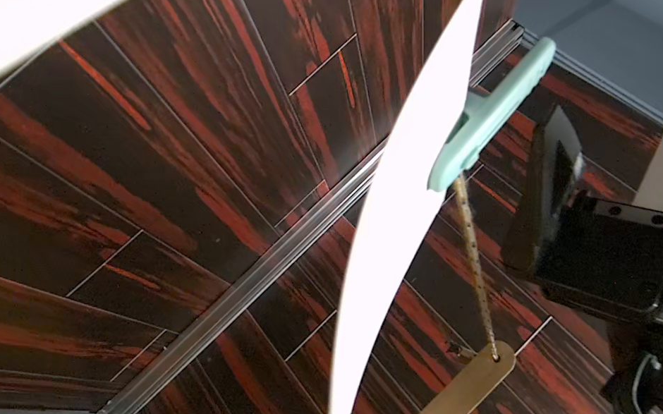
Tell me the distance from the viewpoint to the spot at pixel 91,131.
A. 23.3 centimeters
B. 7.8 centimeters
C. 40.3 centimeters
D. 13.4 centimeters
C

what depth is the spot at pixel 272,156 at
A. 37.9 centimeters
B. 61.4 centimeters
B

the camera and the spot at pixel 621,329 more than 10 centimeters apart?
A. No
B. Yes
B

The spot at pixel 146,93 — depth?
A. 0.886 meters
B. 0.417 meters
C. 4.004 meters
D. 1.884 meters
B

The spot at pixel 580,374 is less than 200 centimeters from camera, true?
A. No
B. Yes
B

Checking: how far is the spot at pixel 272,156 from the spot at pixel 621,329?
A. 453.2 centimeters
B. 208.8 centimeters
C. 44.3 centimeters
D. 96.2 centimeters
C

